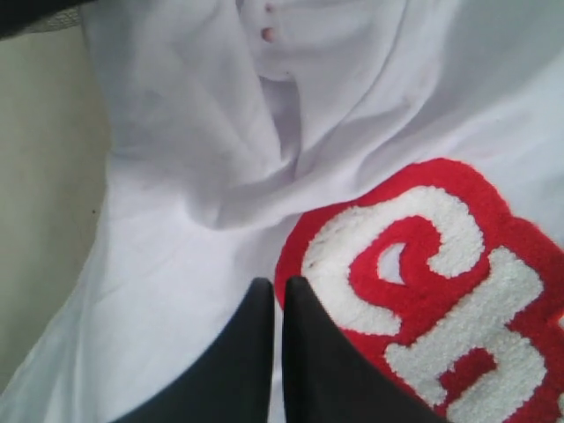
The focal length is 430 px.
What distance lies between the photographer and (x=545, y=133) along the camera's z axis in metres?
0.16

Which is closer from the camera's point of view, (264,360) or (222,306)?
(264,360)

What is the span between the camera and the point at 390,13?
181mm

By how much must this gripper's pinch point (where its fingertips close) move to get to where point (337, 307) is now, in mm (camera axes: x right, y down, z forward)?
(24, 15, 57)

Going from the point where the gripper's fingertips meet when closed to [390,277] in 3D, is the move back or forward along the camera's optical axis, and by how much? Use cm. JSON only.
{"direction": "forward", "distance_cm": 5.4}

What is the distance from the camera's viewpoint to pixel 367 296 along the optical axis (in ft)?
0.57

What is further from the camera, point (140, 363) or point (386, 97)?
point (140, 363)

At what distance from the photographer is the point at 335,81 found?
0.615 ft

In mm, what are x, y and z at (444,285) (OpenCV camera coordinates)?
(63, 35, 168)

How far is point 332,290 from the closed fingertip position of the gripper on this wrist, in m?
0.06

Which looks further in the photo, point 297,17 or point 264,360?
point 297,17

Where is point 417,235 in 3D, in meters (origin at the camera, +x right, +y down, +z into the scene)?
(0.054, 0.017, 0.171)

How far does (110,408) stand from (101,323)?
0.04 m

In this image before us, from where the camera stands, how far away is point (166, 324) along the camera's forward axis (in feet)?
0.71

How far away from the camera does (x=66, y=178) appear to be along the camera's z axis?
272mm

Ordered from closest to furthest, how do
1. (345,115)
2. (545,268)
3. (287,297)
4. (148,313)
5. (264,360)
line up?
1. (264,360)
2. (287,297)
3. (545,268)
4. (345,115)
5. (148,313)

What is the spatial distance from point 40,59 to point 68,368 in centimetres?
20.0

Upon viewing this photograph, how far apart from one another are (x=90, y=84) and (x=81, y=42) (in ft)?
0.10

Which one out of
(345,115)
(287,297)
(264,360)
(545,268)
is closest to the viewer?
(264,360)

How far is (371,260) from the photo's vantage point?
0.17 metres

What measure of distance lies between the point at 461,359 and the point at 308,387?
119 mm

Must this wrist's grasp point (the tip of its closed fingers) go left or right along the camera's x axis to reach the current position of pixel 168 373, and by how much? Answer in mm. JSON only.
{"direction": "left", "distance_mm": 54}

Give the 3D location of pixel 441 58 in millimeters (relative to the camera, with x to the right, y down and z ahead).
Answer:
(64, -54, 175)

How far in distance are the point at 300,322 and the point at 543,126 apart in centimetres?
12.4

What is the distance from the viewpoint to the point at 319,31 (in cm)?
19.6

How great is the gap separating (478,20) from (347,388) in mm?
155

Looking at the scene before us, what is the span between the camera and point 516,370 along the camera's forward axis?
6.17 inches
